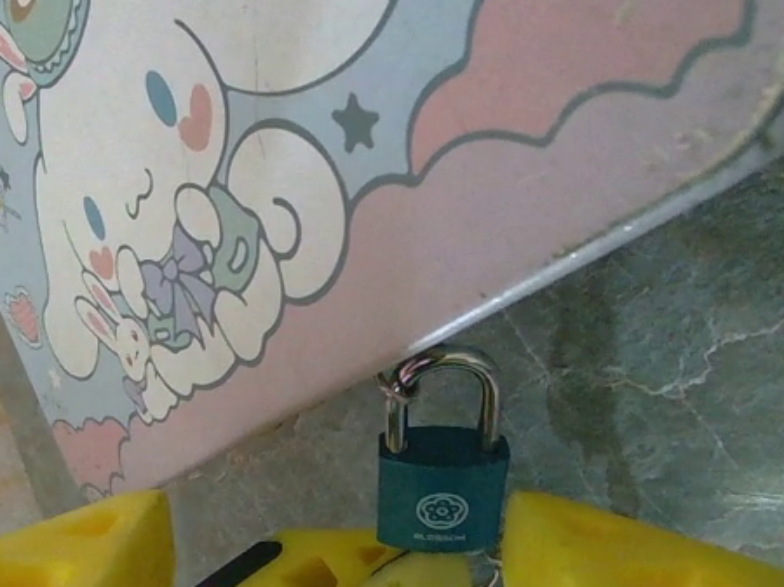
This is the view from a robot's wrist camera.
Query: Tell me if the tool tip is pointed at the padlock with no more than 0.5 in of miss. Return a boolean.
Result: false
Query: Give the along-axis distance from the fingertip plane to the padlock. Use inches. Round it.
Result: 1 in
